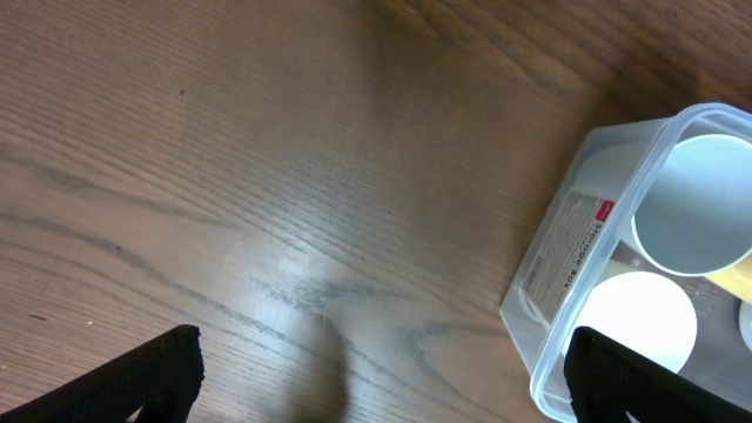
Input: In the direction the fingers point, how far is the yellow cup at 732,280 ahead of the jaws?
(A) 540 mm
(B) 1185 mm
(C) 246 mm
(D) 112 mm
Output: D
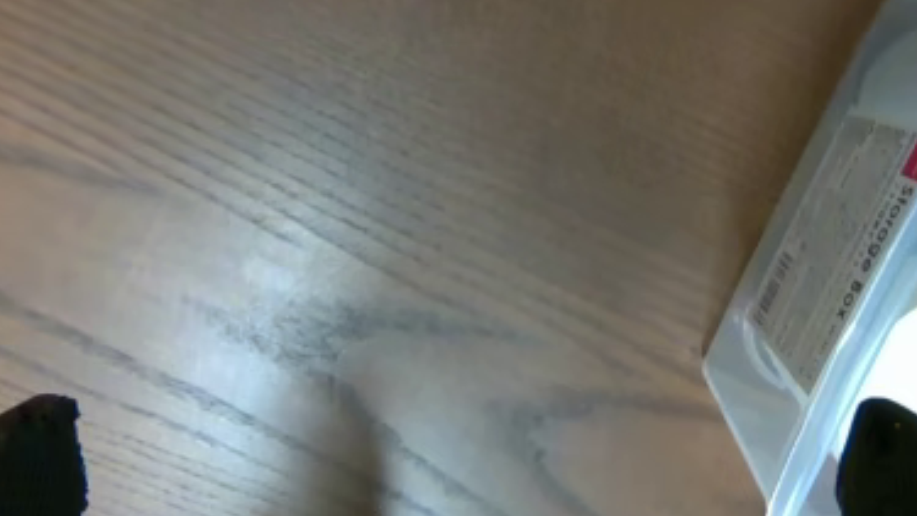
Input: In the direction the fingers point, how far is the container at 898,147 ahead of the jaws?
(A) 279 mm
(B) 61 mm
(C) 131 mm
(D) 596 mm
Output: C
